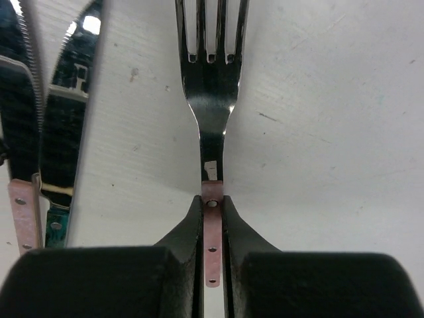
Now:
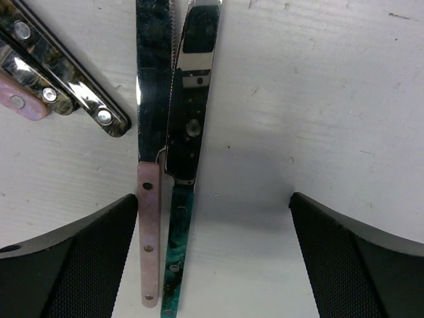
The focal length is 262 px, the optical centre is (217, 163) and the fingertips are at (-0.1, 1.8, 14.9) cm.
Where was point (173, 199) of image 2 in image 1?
[48, 215]
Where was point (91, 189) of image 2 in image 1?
out of view
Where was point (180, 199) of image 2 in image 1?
[55, 217]
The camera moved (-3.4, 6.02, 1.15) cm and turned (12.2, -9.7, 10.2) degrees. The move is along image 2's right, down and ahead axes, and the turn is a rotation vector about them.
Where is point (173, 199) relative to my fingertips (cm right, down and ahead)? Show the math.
Match in image 1: (48, 215)
Lens distortion: small
With the camera's turn undone = (48, 215) rotated by (-12.2, 9.7, -10.2) degrees = (111, 295)
Disparity in y = 295 − 199 = 96 px
Pixels from centre = 295 − 163 = 132 px
Depth = (focal length × move down − pixels from centre × move ahead) / disparity = (262 × 6.02 − 132 × 1.15) / 96 = (1577.24 − 151.8) / 96 = 1425.44 / 96 = 14.8 cm
Right of the camera = (x − centre x) × depth / focal length = (173 − 217) × 14.8 / 262 = -2.5 cm
Down from the camera = (y − centre y) × depth / focal length = (199 − 163) × 14.8 / 262 = 2.0 cm
Offset = (right, down, depth) − fingertips = (-2.5, 2.0, 14.8) − (-0.1, 1.8, 14.9) = (-2.4, 0.2, -0.1) cm
Would the fingertips close on that exact spot? maybe
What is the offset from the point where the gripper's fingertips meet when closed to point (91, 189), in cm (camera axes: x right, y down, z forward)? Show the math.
Match in image 1: out of view, so can't triangulate
Depth by eye ≈ 14.9 cm
Right of the camera = (x − centre x) × depth / focal length = (91 − 217) × 14.9 / 262 = -7.2 cm
Down from the camera = (y − centre y) × depth / focal length = (189 − 163) × 14.9 / 262 = 1.5 cm
Offset = (right, down, depth) − fingertips = (-7.2, 1.5, 14.9) − (-0.1, 1.8, 14.9) = (-7.1, -0.3, 0.0) cm
Would the fingertips close on that exact spot? no
